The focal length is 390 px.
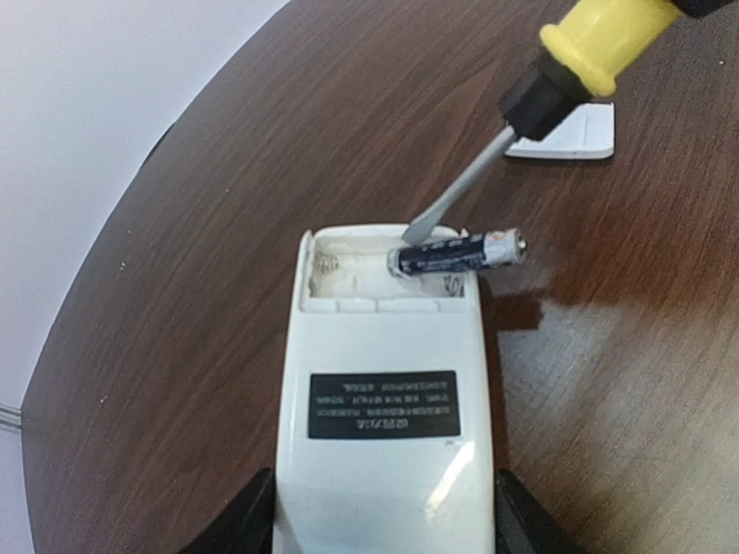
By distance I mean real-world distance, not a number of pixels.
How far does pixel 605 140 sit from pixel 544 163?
28mm

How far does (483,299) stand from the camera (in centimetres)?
13.6

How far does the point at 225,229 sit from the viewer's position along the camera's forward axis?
9.55 inches

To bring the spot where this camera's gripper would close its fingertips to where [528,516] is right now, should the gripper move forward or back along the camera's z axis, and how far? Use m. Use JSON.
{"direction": "back", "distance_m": 0.026}

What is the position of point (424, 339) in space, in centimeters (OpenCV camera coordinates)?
(1.2, 1.3, 10.0)

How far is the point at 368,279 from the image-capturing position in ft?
0.393

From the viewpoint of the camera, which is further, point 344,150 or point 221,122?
point 221,122

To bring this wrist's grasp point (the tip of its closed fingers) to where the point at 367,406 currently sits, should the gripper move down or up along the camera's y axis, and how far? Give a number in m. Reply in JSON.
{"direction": "up", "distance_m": 0.024}

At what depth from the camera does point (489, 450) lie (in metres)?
0.086

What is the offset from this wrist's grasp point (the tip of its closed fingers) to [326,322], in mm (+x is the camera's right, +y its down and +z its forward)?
(-15, -44, 11)

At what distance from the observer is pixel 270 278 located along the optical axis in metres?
0.198

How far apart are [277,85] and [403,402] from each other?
1.034ft

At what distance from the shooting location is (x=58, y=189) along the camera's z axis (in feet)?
1.284

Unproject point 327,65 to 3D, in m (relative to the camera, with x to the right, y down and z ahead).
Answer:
(-0.042, -0.181, 0.277)

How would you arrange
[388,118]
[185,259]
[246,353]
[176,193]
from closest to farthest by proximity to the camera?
[246,353] → [388,118] → [185,259] → [176,193]

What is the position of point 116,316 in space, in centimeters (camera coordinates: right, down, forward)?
(-23.5, 2.5, 29.3)

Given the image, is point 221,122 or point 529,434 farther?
point 221,122

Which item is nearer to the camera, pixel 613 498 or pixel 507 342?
pixel 613 498

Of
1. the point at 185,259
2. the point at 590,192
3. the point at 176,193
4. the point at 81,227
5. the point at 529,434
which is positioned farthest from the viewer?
the point at 81,227

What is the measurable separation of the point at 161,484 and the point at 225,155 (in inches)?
9.96

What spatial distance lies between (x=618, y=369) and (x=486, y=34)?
20.6 cm

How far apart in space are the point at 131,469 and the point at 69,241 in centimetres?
39.7

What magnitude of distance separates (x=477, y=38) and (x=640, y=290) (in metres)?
0.182

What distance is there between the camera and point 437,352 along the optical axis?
0.099 m

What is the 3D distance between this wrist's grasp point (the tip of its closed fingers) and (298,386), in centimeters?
3.6

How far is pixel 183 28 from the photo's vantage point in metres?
0.405

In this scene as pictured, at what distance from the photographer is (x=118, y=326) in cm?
28.2
